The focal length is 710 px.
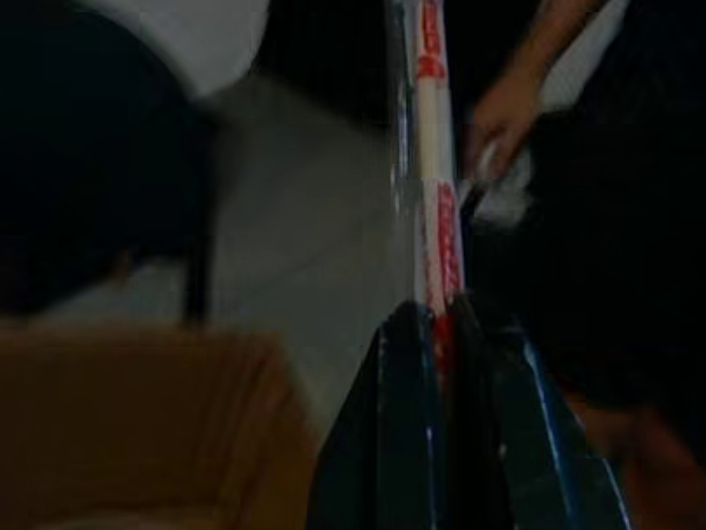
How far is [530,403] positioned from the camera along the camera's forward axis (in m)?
0.080

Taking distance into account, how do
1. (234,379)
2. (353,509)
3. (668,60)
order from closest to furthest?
1. (353,509)
2. (234,379)
3. (668,60)

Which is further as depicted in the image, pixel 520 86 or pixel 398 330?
pixel 520 86

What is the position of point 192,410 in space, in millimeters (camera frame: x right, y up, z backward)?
(-87, -78, -395)

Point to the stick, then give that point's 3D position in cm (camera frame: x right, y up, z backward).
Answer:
[424, 138], at (1.3, 2.4, -13.1)

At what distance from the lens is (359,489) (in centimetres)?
7.4

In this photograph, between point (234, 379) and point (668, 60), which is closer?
point (234, 379)

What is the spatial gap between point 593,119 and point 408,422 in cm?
60.9

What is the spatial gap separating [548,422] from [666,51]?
2.014 ft

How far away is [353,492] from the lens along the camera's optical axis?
0.244ft

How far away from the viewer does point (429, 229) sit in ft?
0.393

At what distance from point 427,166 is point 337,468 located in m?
0.065

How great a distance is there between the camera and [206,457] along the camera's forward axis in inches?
16.42

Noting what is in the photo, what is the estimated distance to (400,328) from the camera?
0.098 m

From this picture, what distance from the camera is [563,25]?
629 mm

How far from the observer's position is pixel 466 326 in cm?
9.6

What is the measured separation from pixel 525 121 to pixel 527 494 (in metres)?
0.591

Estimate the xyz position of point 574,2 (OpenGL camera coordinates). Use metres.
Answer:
(0.203, 0.240, -0.627)
